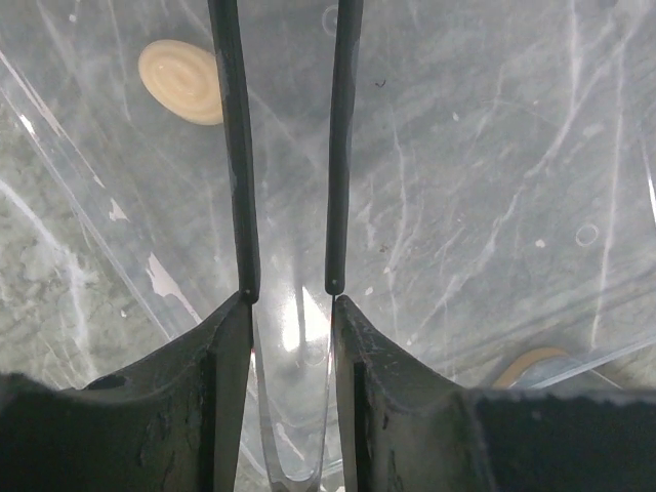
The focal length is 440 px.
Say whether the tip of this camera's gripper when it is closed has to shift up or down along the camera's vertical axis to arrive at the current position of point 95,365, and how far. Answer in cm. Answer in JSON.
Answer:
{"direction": "down", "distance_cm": 4.1}

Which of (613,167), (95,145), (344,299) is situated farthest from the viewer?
(613,167)

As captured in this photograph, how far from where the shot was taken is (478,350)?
9.13 inches

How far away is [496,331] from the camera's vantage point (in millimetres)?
229

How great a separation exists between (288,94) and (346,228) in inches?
2.47

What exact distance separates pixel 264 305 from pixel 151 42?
0.401 feet

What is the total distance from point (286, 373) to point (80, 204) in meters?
0.126

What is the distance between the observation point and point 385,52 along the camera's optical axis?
0.177 m

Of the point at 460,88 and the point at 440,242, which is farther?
the point at 440,242

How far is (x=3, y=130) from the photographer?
17.3cm

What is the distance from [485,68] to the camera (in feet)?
0.601

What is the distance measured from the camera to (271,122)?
0.599 ft

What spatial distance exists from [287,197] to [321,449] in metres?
0.142

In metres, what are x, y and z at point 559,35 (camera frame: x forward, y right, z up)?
(0.181, 0.093, 0.085)

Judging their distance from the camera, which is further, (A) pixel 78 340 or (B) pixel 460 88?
(A) pixel 78 340

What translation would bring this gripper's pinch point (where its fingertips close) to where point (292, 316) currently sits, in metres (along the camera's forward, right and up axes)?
(0.066, -0.006, -0.016)

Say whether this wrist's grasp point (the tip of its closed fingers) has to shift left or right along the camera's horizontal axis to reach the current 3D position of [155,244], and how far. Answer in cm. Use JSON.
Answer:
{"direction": "left", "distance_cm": 6.6}

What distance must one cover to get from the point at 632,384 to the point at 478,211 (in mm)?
145

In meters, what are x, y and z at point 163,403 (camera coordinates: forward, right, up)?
(0.060, -0.023, -0.022)

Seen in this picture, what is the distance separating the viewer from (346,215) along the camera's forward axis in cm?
19.9

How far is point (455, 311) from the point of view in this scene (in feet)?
0.730

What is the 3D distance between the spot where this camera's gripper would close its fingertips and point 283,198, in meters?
0.060

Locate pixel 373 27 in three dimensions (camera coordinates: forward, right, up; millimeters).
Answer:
(174, 18, 86)

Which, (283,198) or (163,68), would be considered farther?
(283,198)

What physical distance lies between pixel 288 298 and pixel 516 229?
0.112 metres

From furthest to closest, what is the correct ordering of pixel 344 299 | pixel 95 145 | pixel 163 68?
pixel 95 145, pixel 163 68, pixel 344 299

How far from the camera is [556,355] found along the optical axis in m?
0.236
